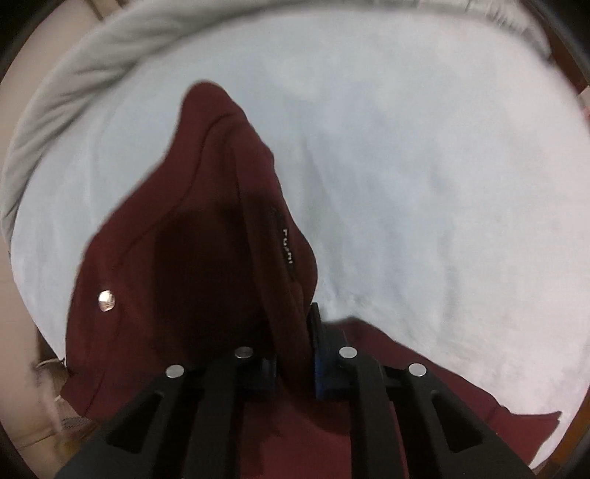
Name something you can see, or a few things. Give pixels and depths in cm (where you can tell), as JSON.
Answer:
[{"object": "grey rolled blanket", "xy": [74, 74]}, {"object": "silver button", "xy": [106, 300], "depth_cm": 14.8}, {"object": "pale sheet", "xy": [423, 165], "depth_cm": 17.8}]

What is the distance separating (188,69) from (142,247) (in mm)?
230

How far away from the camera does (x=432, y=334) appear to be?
0.526 feet

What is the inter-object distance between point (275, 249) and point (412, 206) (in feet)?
0.43

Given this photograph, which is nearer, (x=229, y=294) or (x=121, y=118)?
(x=229, y=294)

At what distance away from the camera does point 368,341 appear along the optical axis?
15.5cm

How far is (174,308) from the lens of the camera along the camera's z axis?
150 millimetres

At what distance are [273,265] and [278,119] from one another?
144 millimetres

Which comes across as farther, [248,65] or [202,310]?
[248,65]

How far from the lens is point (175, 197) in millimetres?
157

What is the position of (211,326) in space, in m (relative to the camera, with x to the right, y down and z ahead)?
(-0.058, 0.055, 0.148)

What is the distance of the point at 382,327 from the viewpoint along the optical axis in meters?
0.16

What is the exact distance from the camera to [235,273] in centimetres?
14.9

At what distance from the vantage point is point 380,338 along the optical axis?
0.16 metres

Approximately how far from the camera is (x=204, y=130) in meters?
0.16

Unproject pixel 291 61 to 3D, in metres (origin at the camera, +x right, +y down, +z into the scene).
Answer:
(-0.002, -0.214, 0.194)

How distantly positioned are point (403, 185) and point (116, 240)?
25.5 cm
